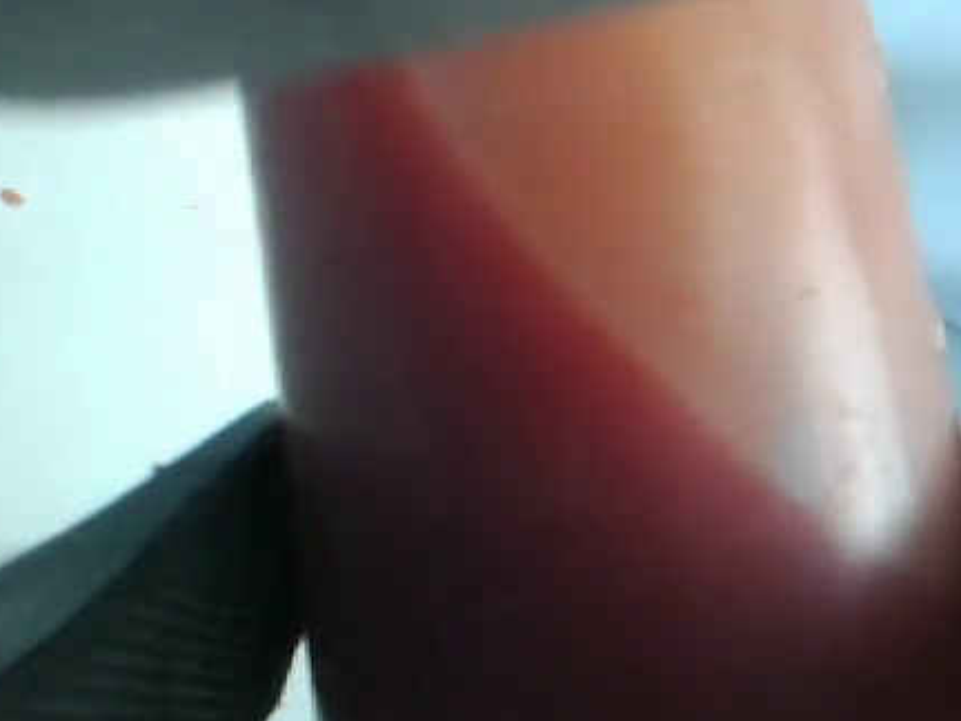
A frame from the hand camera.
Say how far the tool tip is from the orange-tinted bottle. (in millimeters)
38
